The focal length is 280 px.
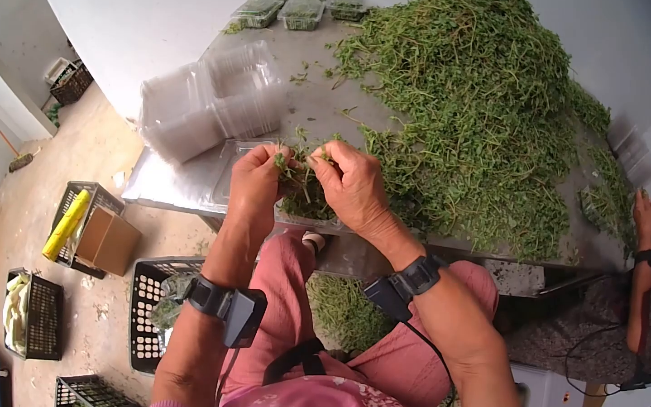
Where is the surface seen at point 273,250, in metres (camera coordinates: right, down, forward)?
(-0.102, 0.091, 0.535)

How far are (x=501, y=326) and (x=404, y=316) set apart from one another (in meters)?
1.011

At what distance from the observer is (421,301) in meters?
0.302

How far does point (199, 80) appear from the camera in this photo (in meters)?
0.387

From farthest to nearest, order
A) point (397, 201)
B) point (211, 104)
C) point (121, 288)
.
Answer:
point (121, 288) > point (397, 201) > point (211, 104)

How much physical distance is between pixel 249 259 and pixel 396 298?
0.178m

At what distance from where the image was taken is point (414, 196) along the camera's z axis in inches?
16.94

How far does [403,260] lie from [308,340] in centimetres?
29.6

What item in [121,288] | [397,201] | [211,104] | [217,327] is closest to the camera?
[217,327]

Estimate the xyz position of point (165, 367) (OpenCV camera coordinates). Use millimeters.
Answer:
(-182, 185, 238)

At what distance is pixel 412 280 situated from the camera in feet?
0.954

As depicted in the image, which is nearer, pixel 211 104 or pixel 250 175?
pixel 250 175

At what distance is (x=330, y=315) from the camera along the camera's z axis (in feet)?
3.512

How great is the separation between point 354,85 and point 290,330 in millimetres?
506

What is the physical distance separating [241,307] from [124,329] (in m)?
1.263

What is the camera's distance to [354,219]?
30.1 centimetres

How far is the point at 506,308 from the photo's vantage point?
960 millimetres

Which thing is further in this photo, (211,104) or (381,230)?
(211,104)

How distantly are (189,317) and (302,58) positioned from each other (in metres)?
0.581

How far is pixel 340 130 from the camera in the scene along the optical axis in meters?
0.490

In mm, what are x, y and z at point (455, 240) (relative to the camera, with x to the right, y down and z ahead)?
(207, 54, 406)

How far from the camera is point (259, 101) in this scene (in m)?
0.397

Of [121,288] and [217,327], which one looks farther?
[121,288]
